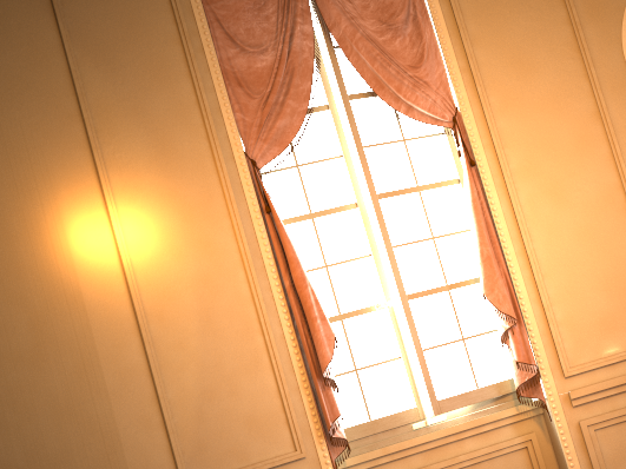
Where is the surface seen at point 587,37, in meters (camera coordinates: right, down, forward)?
(1.62, -1.17, 6.11)

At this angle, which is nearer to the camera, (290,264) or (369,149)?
(290,264)

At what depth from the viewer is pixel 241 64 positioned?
6.08 m

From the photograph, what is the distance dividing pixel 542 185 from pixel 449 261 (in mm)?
712

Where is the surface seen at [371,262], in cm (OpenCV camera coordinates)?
(35, 16, 620)

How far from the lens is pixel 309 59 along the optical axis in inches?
244

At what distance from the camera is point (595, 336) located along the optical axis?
5.90 metres

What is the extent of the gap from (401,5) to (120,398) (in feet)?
9.18

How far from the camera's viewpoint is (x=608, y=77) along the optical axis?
6.05 metres

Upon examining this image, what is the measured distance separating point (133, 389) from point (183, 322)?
0.45 metres

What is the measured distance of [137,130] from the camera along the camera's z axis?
5.75 metres

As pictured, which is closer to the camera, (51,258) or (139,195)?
(51,258)

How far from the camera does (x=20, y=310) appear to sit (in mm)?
5082

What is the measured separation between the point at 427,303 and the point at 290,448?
119 cm

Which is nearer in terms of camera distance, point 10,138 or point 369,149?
point 10,138

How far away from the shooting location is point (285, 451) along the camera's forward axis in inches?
220

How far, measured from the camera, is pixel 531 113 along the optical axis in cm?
614

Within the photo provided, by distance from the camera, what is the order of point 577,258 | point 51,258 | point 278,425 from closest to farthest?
1. point 51,258
2. point 278,425
3. point 577,258

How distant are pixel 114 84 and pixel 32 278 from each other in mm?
1199

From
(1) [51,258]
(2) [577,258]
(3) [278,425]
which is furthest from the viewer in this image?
(2) [577,258]

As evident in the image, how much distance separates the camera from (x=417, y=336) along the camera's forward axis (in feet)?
19.7

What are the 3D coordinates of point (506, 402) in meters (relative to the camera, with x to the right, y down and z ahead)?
(1.14, 1.00, 6.10)

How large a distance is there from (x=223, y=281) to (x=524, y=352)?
1.74 meters
